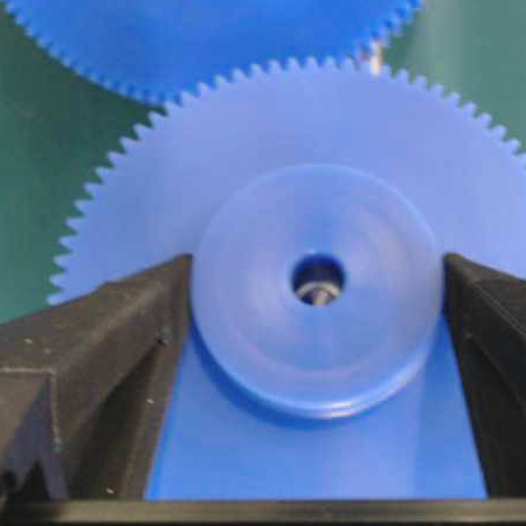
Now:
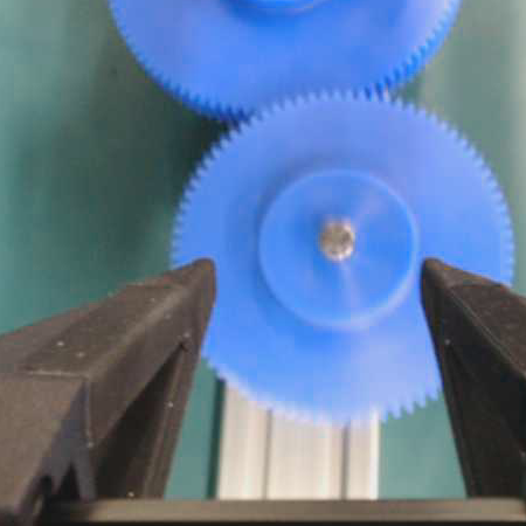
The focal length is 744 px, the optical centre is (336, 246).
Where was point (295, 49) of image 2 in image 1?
[242, 21]
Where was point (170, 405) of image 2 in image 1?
on the gripper
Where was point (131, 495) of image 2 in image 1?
on the gripper
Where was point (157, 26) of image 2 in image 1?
out of view
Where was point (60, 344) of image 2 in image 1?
on the gripper
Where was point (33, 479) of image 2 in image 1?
on the gripper
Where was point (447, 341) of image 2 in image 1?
on the gripper
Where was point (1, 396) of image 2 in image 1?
on the gripper
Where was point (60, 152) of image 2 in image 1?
out of view
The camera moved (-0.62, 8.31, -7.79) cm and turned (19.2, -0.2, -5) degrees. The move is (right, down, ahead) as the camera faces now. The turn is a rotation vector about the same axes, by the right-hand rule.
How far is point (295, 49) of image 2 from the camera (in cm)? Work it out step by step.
Same point in image 1: (242, 21)
Lens distortion: small
With the camera's turn undone = (242, 21) rotated by (-19.2, 0.2, 5) degrees = (257, 270)
Shift in y = 270 - 49 = 221 px
Pixels from centre = 270 - 246 = 24 px
Depth = (focal length * move down - pixels from centre * move ahead) / shift = (744 * 8.31 - 24 * (-7.79)) / 221 = (6182.64 - (-186.96)) / 221 = 6369.6 / 221 = 28.8 cm
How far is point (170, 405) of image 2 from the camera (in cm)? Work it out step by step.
Same point in image 1: it moves with the camera, so can't triangulate
Depth ≈ 13.7 cm
